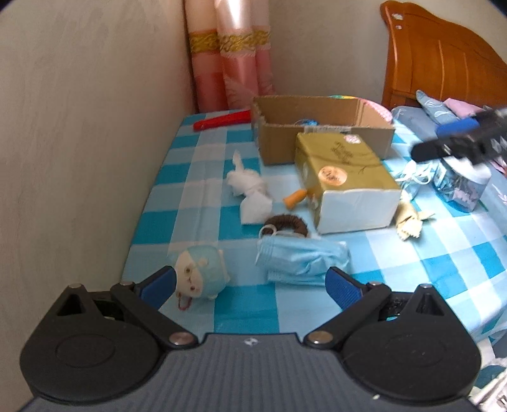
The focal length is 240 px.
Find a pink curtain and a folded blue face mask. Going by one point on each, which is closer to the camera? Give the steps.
Pink curtain: pixel (234, 63), depth ~ 51.6 cm
Folded blue face mask: pixel (301, 260), depth ~ 19.4 cm
Compare the depths: 19.4 < 51.6
Answer: folded blue face mask
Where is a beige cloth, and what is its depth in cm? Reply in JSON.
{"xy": [408, 220], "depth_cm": 22.7}
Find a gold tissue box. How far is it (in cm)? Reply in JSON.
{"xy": [345, 177], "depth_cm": 22.4}
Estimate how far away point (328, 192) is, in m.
0.21
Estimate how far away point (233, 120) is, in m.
0.47
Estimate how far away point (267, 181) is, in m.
0.33
